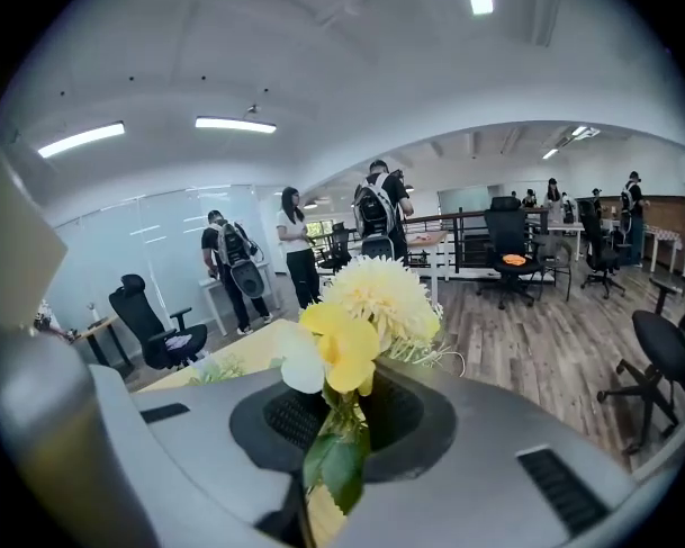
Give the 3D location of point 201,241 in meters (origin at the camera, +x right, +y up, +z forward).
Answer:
(-1.672, 0.381, 1.685)

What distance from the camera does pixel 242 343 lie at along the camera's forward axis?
0.49 m

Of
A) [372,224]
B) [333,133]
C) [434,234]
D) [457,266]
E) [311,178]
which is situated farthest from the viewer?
[311,178]

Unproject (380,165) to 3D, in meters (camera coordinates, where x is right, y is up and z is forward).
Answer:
(0.390, 1.113, 1.556)

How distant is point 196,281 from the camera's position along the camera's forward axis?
2.63 metres

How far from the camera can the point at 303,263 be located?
6.499 ft

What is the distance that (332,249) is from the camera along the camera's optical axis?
142.29 inches

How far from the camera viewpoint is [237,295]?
199.8cm

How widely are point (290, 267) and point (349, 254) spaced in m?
1.62

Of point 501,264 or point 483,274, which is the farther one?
point 483,274

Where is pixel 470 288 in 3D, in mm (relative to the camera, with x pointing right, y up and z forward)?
(1832, -215, 2093)

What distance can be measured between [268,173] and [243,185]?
73.1 centimetres

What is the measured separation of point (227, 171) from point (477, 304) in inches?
194.49

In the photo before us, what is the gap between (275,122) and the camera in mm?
2872

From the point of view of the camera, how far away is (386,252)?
1449 millimetres

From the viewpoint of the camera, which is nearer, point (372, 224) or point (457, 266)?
point (372, 224)

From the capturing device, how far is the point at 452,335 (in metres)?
1.35

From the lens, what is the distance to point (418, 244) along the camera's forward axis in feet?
5.48

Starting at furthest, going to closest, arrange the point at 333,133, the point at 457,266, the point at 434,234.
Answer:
the point at 333,133 > the point at 457,266 > the point at 434,234

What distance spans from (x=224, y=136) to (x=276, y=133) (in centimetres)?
120.7

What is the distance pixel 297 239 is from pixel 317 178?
2572 mm

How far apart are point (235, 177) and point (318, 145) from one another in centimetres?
199.0

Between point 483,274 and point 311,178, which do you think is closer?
point 483,274
